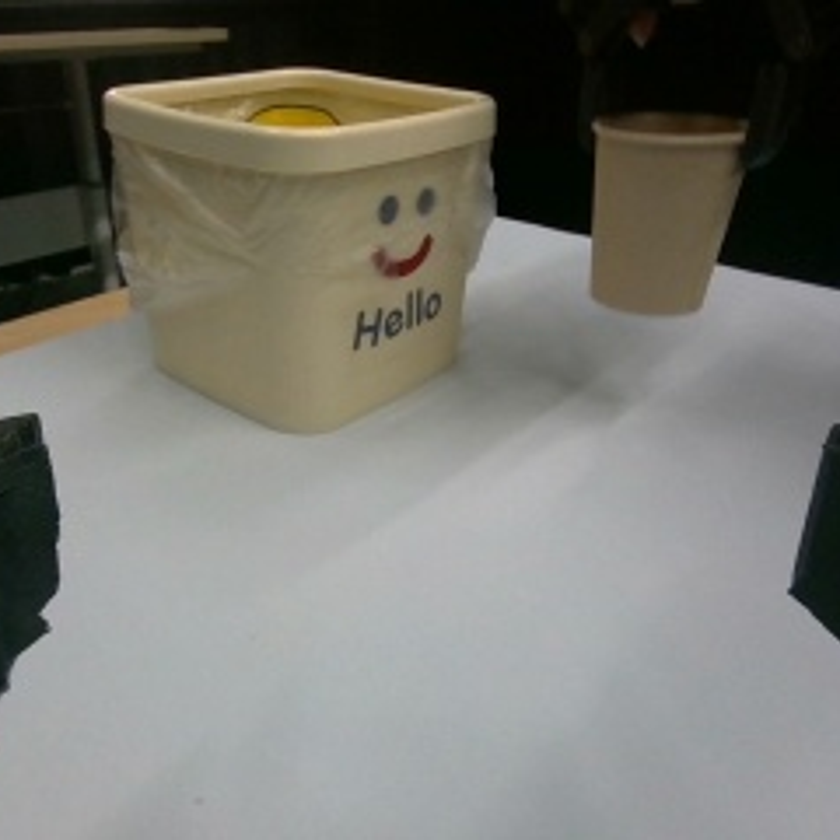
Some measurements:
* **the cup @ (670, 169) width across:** 2.4 inches
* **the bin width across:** 7.5 inches
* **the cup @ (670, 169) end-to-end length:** 4.0 inches
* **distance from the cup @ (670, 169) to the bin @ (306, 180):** 6.3 inches
